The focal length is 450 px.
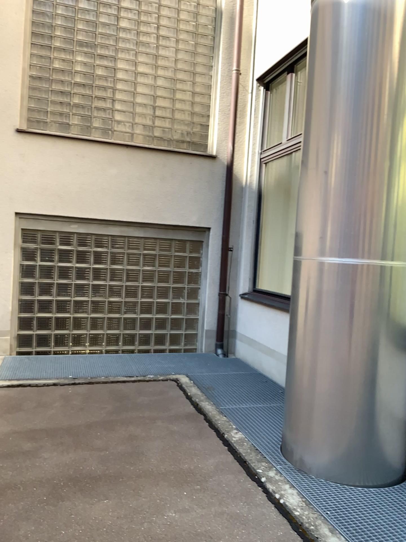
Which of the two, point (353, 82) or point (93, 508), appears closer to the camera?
point (93, 508)

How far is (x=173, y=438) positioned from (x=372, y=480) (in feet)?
4.42

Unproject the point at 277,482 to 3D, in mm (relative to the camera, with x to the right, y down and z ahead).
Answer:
(426, 1242, 2648)

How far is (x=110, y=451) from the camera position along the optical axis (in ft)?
9.96

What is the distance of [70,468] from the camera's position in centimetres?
279

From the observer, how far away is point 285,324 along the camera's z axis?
4949mm

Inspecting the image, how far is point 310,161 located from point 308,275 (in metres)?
0.72

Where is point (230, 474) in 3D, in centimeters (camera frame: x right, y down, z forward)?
(16, 125, 278)

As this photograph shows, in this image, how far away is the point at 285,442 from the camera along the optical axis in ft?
10.00

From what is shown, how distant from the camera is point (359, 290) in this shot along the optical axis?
8.71 ft

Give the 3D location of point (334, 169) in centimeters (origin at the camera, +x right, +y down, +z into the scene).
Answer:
(77, -59, 270)

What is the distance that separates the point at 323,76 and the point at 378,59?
320 millimetres

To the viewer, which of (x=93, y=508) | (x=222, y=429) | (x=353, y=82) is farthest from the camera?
(x=222, y=429)

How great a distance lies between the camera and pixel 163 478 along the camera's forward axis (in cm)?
271

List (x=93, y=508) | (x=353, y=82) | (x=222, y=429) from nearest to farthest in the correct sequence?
(x=93, y=508) < (x=353, y=82) < (x=222, y=429)

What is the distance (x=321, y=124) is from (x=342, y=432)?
1.84 metres

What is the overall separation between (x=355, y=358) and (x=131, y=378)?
8.51ft

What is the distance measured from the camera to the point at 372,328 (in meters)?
2.65

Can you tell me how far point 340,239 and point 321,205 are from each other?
0.24 meters

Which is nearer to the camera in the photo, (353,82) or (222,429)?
(353,82)

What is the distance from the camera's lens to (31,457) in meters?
2.90

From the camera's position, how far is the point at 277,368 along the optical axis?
194 inches
